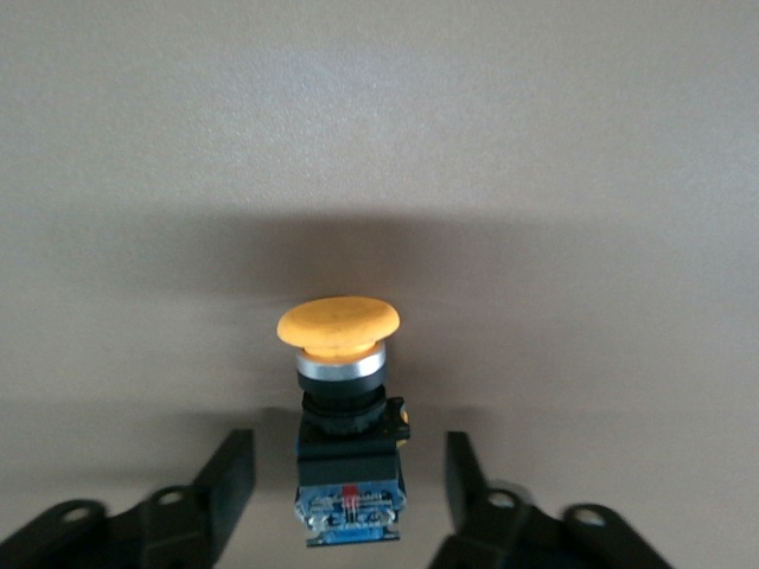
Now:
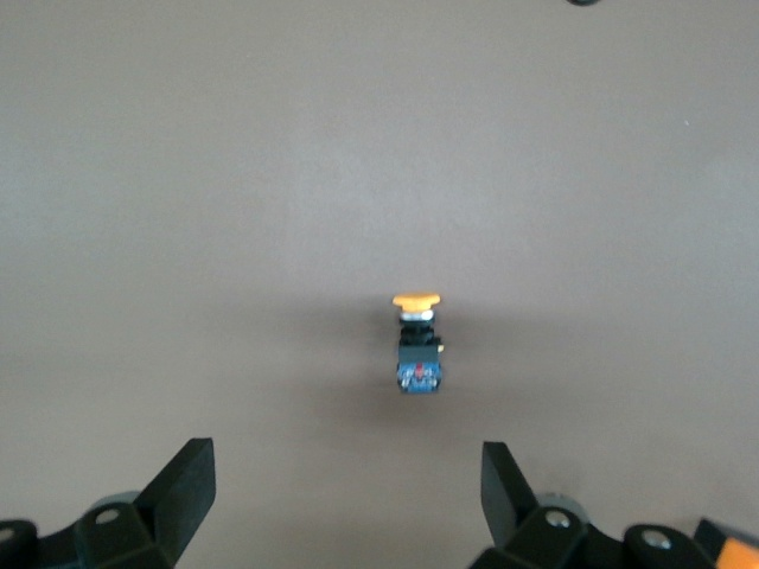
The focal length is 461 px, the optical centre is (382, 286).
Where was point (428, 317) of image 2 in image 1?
[371, 367]
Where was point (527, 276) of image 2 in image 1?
[598, 259]
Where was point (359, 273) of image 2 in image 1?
[200, 256]
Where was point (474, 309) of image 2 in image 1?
[478, 336]
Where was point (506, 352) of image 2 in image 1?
[545, 424]
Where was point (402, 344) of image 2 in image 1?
[308, 438]
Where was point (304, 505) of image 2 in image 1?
out of view
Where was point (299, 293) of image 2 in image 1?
[51, 309]
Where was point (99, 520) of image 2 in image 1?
on the gripper
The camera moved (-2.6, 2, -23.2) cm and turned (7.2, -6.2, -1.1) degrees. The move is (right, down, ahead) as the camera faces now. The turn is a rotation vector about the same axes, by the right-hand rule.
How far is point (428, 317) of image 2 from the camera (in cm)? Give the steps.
In image 1: (371, 367)
Lens distortion: small
Without the rotation = (371, 367) rotated by (-7.2, 6.2, 1.1) degrees = (419, 429)
Parallax in y = 429 − 317 = 112 px
Pixels from centre = 429 − 286 = 143 px
Depth = (focal length × move down − pixels from centre × move ahead) / parallax = (461 × 2 − 143 × (-23.2)) / 112 = (922 − (-3317.6)) / 112 = 4239.6 / 112 = 37.9 cm
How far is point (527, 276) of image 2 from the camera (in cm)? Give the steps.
In image 1: (598, 259)
Lens distortion: small
Without the rotation = (598, 259) rotated by (-7.2, 6.2, 1.1) degrees = (663, 322)
Parallax in x = 663 − 527 = 136 px
Pixels from centre = 663 − 382 = 281 px
Depth = (focal length × move right − pixels from centre × move ahead) / parallax = (461 × (-2.6) − 281 × (-23.2)) / 136 = (-1198.6 − (-6519.2)) / 136 = 5320.6 / 136 = 39.1 cm
